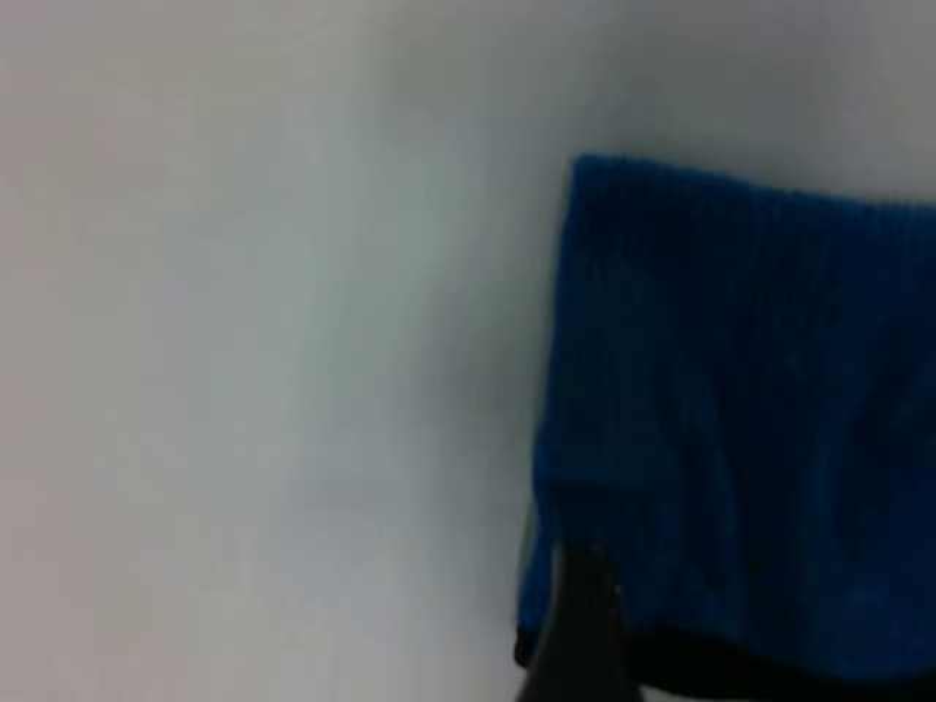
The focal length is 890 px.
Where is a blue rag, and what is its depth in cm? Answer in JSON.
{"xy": [736, 438], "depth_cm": 17.3}
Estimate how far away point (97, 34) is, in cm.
16.0
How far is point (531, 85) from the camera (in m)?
0.167
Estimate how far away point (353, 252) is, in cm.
17.1
